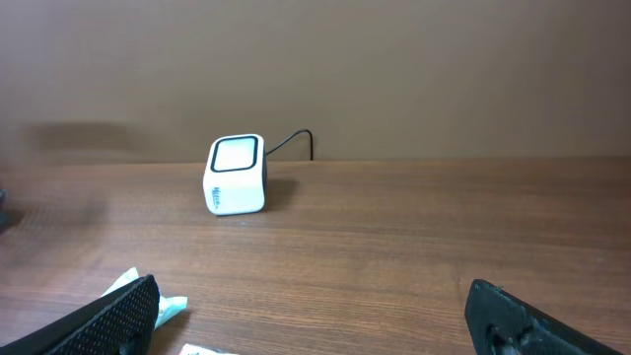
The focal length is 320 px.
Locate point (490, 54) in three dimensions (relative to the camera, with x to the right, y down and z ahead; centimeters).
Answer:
(28.2, -19.3, 50.2)

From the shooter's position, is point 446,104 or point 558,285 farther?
point 446,104

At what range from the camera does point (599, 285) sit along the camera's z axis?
1.009 feet

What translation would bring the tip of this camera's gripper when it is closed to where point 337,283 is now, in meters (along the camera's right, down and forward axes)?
(0.027, 0.080, 0.249)

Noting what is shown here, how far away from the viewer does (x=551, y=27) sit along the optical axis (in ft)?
1.543

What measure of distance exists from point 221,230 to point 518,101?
0.518 m

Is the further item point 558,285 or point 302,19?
point 302,19

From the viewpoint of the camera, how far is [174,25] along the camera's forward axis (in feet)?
1.861

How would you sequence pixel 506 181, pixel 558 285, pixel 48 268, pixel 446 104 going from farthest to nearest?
pixel 446 104 → pixel 506 181 → pixel 48 268 → pixel 558 285

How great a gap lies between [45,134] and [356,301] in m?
0.813

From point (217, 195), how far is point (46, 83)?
20.39 inches

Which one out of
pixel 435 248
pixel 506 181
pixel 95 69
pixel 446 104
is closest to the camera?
pixel 435 248

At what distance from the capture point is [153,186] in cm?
60.5

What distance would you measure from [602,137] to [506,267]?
0.377 meters

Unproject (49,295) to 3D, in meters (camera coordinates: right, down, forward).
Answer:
(-0.306, 0.138, 0.368)

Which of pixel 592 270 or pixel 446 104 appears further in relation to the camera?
pixel 446 104

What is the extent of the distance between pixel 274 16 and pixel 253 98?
0.148 metres

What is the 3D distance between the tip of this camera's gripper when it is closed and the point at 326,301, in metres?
0.246

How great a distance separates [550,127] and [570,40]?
0.137 meters

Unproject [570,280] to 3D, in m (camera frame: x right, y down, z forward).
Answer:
(0.258, 0.104, 0.317)

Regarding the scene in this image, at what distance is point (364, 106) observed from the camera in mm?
576

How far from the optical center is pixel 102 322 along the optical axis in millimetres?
70

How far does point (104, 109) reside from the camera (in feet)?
2.225

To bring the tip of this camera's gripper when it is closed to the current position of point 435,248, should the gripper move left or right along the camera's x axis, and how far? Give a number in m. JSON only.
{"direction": "right", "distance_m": 0.146}

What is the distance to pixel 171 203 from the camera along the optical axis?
54.1cm

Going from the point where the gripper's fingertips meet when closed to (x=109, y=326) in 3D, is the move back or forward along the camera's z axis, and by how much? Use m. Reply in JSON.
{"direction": "back", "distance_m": 0.022}

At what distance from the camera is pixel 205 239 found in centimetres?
44.0
